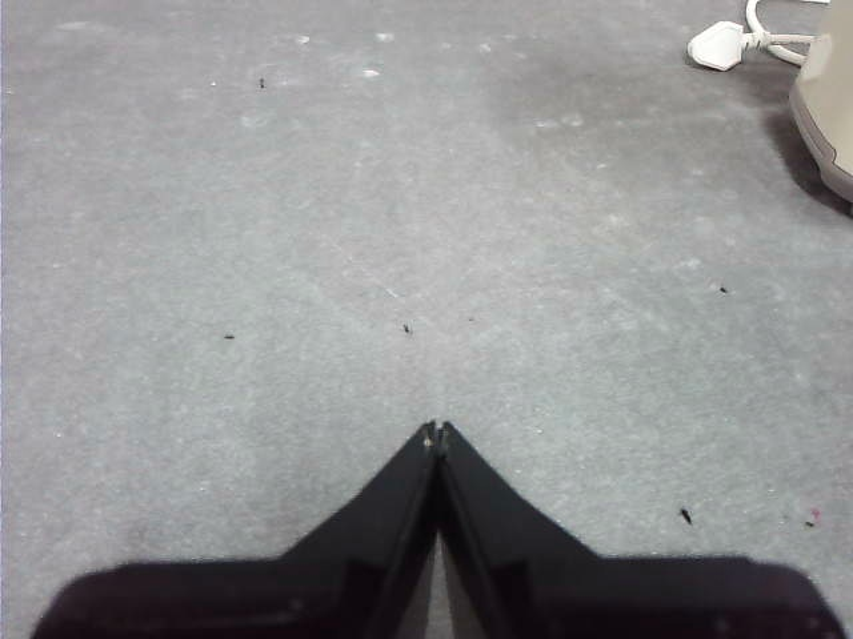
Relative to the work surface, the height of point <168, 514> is 0mm.
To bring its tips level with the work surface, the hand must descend 71mm.
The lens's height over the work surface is 179mm.
